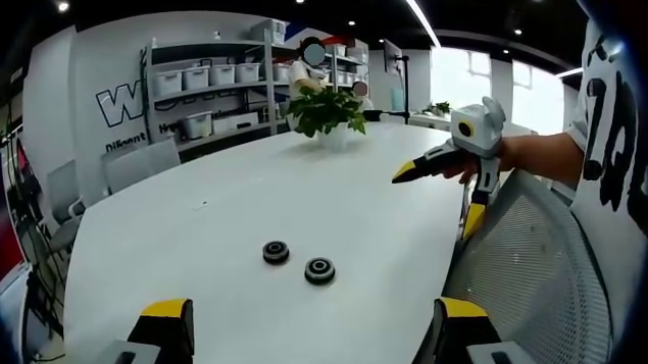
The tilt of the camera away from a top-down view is 67°.
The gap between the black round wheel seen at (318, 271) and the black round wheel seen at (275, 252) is 45 mm.
